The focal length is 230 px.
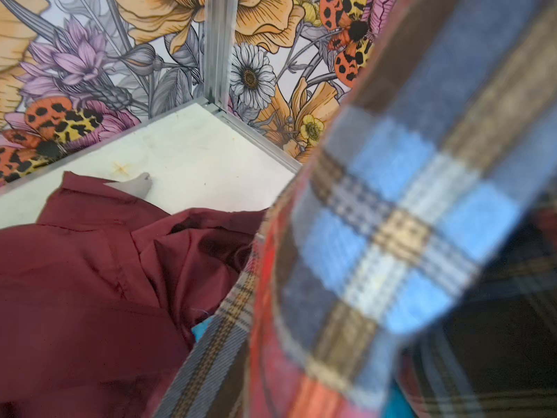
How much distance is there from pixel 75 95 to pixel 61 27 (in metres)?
0.080

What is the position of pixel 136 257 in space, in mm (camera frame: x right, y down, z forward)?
(-125, 40, 216)

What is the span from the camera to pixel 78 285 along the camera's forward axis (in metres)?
0.187

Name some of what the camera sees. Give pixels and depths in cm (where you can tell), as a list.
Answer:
- maroon garment [71, 289]
- corner post [216, 54]: 46.6 cm

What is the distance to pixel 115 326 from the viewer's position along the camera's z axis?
157mm

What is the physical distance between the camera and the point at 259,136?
1.836ft

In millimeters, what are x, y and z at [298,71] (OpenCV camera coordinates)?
(37, -235, 421)

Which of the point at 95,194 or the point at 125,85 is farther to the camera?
the point at 125,85

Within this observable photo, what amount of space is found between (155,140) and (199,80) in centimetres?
18.3

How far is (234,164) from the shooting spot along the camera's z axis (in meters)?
0.427

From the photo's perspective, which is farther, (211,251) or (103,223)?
(103,223)

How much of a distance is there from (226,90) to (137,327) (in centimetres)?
49.5

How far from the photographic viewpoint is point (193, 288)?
204 mm

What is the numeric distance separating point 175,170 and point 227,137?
0.121 m

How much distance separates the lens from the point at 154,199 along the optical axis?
0.351m

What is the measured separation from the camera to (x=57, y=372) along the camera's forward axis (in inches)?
5.21

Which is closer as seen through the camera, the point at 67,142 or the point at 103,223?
the point at 103,223

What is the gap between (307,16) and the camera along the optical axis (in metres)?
0.360
